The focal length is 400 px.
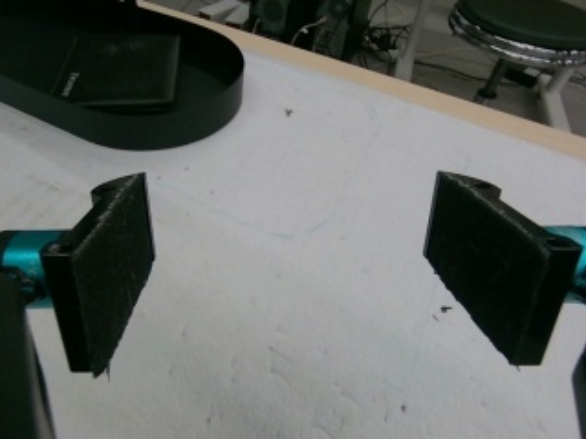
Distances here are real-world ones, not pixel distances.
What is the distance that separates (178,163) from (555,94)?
5.984 feet

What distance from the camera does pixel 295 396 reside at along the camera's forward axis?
0.18m

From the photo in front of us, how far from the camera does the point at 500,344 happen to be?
8.9 cm

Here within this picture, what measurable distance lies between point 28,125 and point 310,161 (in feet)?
0.69

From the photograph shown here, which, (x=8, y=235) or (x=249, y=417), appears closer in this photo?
(x=8, y=235)

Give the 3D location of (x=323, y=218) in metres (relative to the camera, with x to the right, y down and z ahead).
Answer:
(0.018, -0.001, 0.255)

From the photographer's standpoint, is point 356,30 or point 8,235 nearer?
point 8,235

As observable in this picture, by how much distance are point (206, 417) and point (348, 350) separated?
0.243 feet

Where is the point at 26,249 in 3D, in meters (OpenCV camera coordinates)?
(-0.055, 0.006, 0.077)

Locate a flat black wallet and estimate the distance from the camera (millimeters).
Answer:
(116, 70), 312 millimeters

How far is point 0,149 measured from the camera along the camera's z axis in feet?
0.85

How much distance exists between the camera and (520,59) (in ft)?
2.84

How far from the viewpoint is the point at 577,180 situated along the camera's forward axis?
0.32m

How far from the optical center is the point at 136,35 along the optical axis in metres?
0.35

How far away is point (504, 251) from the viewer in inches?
3.42

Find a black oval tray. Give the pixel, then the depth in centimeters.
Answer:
(145,125), 26.1 centimeters

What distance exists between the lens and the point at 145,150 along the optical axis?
0.28m

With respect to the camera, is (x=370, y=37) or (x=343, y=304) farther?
(x=370, y=37)
